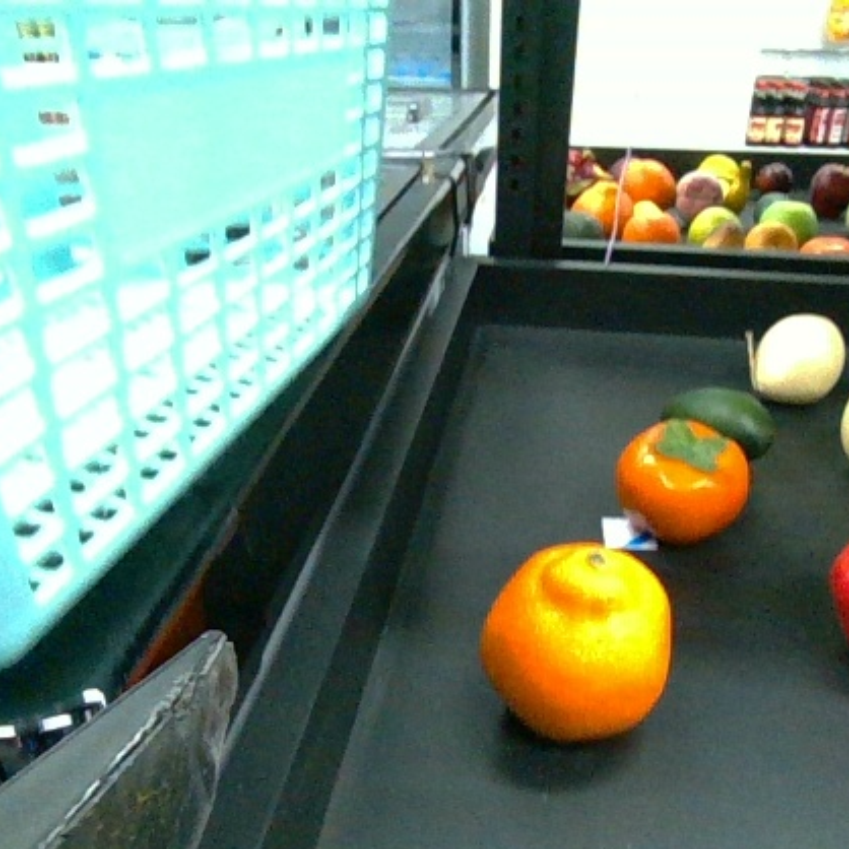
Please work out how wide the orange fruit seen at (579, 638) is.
Something like 96 millimeters.
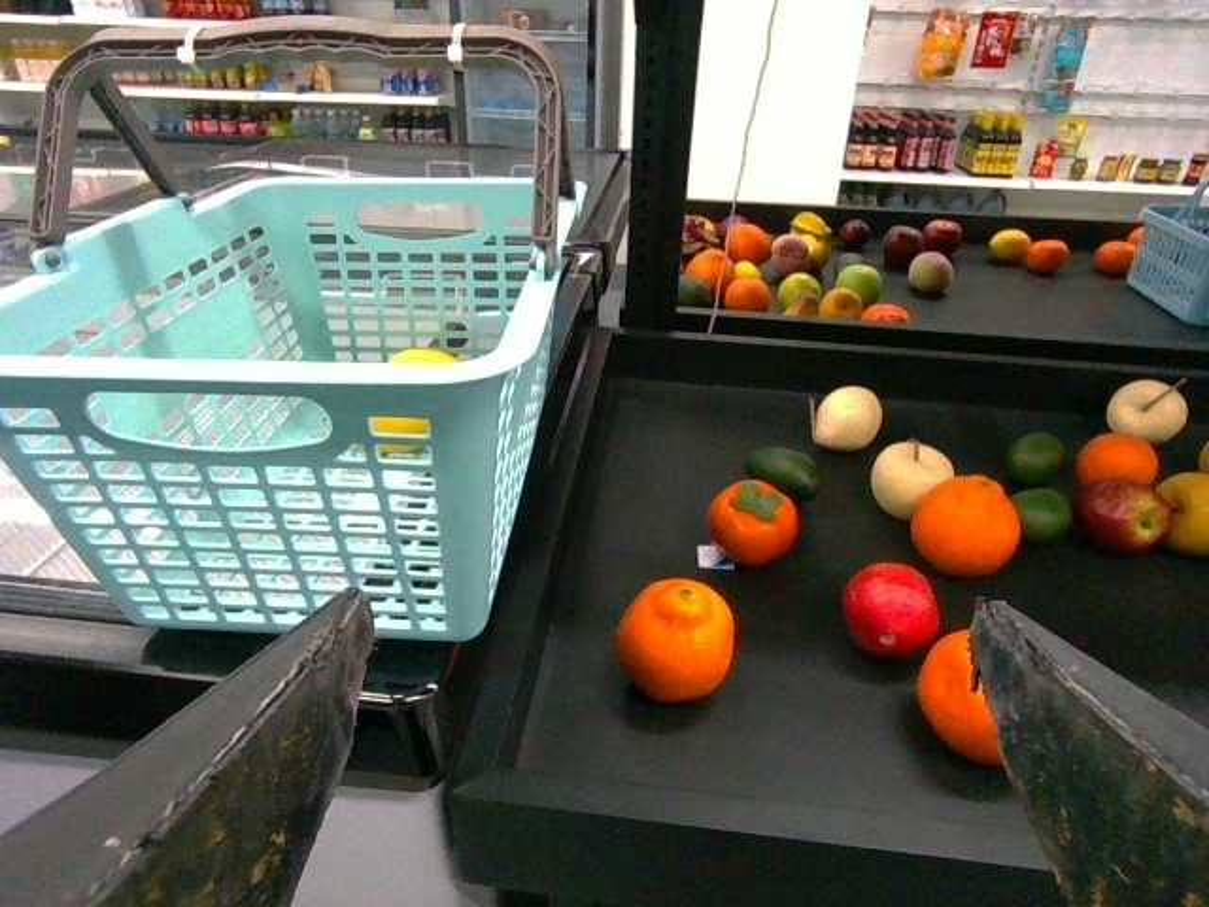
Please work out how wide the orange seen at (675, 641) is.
Something like 89 millimeters.
